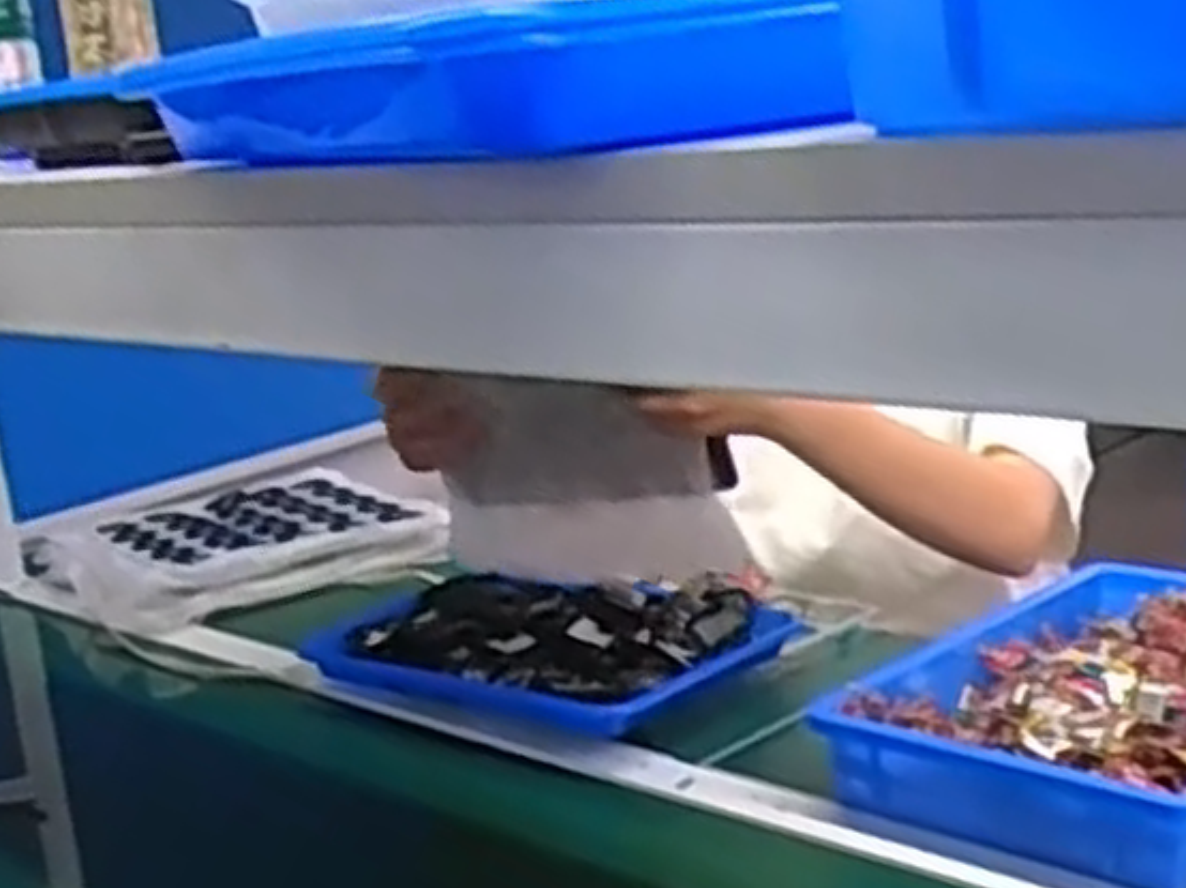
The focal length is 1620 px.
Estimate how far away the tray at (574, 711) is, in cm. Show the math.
Edge pixels: (304, 644), (776, 656)
Actual size ≈ 36.4 cm
Apparent size = √((776 - 304)² + (656 - 644)²) = 472 px
Distance = focal length · actual size / apparent size = 1620 · 36.4 / 472 = 124.9 cm
